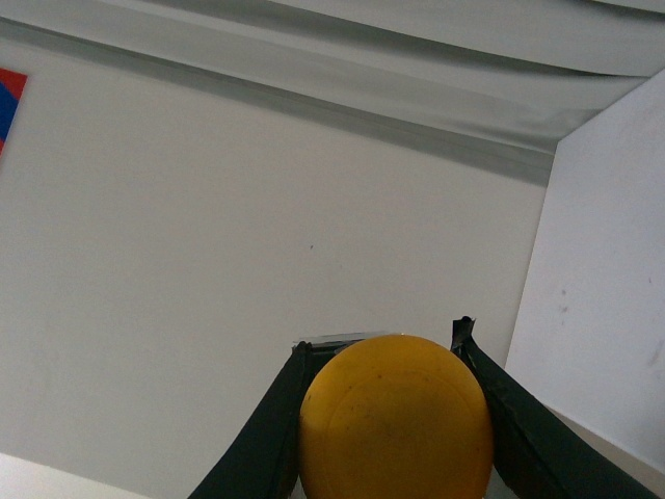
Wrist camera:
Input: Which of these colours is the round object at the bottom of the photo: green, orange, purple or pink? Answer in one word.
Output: Orange
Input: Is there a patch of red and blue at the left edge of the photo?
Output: Yes, there is.
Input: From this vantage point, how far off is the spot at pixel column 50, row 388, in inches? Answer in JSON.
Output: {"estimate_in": 31.1}
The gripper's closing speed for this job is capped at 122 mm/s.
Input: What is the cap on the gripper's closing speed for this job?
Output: The closing speed is capped at 122 mm/s.
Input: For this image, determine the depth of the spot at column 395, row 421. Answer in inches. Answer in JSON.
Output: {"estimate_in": 2.9}
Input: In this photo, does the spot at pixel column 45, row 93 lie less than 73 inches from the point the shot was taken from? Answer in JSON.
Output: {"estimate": true}
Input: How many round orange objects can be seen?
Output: There is one round orange object.
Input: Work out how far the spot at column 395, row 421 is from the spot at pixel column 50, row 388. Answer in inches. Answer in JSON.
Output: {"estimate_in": 36.8}
